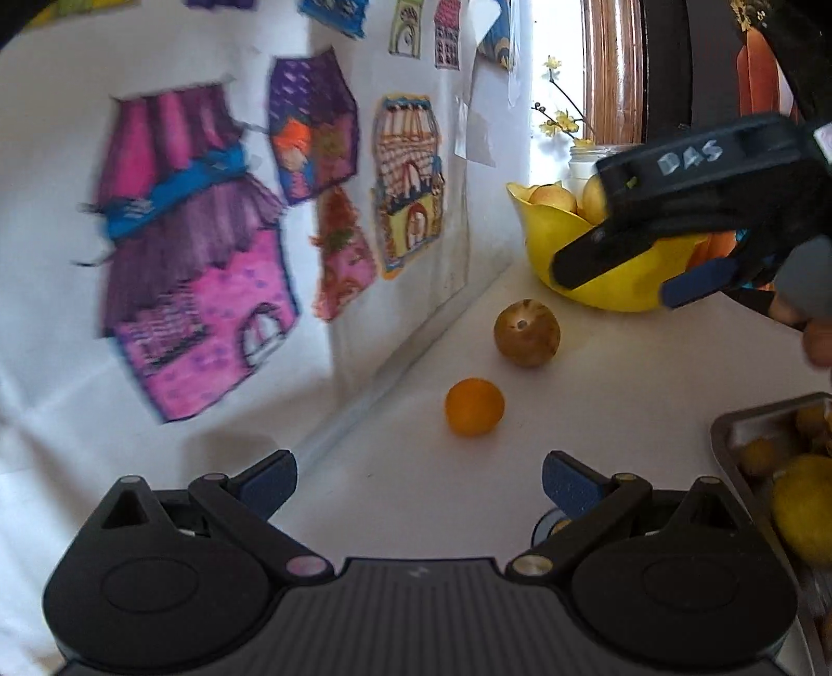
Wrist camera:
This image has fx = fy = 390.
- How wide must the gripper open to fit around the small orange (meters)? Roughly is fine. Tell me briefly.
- Around 0.04 meters across.
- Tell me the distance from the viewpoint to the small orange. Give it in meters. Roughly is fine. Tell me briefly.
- It's 0.21 meters away.
